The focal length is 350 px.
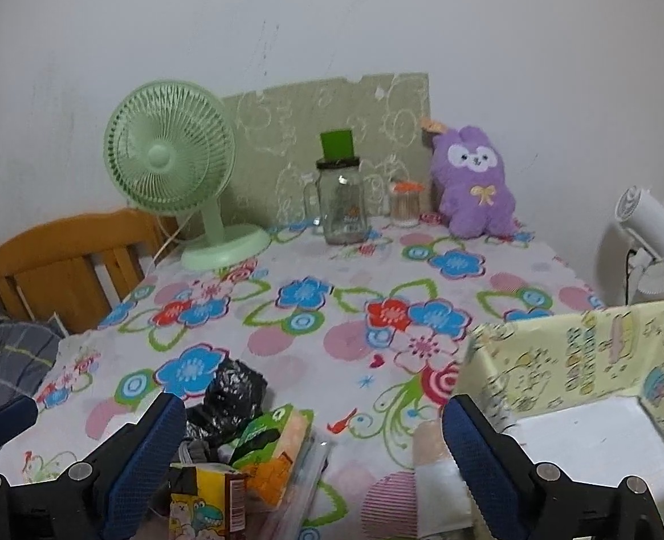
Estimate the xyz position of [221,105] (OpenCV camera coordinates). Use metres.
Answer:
(-0.150, -0.235, 0.439)

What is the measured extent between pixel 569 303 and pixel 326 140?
0.418 meters

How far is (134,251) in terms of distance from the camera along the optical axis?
2.470ft

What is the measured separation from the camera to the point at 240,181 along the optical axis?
2.256 ft

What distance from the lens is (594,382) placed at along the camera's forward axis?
20.2 centimetres

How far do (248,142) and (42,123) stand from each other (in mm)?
583

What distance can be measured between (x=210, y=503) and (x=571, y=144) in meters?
0.834

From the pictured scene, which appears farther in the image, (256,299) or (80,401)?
(256,299)

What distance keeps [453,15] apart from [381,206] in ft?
1.405

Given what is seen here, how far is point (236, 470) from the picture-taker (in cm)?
17.1

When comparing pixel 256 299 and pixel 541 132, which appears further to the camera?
pixel 541 132

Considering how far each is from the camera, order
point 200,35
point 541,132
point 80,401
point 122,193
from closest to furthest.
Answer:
point 80,401, point 122,193, point 200,35, point 541,132

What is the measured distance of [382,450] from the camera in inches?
9.09

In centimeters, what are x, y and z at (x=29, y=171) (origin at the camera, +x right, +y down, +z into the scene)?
(-81.4, -29.6, 66.5)

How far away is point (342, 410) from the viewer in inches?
10.73

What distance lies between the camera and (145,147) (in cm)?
43.1

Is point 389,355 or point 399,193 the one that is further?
point 399,193

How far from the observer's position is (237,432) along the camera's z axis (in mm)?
249

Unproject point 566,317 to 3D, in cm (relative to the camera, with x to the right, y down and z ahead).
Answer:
(15.0, 2.6, 18.6)

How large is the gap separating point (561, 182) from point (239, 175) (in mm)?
688

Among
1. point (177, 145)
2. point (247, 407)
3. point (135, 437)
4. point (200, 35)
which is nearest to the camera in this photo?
point (135, 437)

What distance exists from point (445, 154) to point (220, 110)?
37.4 cm

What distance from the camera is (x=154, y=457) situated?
0.250ft
